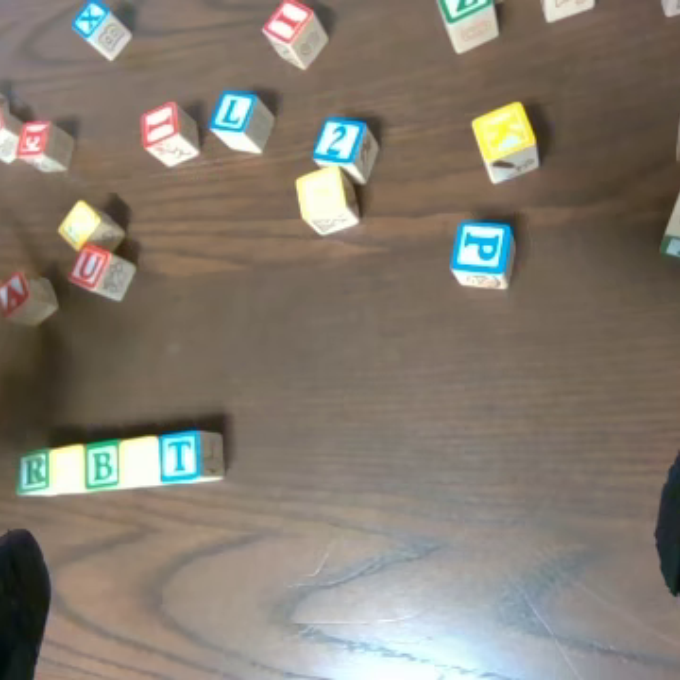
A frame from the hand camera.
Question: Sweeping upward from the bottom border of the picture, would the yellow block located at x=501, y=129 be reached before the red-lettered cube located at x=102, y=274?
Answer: no

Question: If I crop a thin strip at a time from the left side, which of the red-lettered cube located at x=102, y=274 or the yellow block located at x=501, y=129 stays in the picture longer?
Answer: the yellow block

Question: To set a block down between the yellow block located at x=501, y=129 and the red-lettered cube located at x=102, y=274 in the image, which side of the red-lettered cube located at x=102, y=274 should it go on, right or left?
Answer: right

